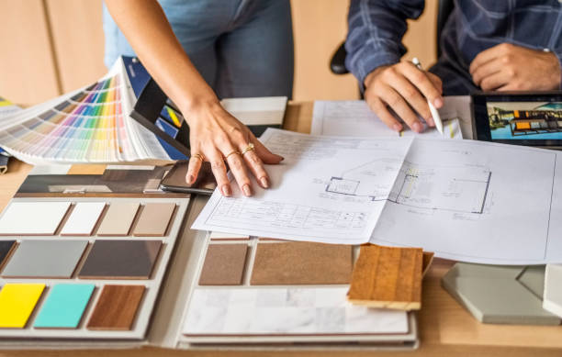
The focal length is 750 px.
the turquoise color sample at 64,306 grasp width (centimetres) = 5.6
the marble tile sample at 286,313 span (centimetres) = 27.3
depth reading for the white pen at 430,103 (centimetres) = 133.8
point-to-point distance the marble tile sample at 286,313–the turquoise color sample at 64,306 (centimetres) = 28.5
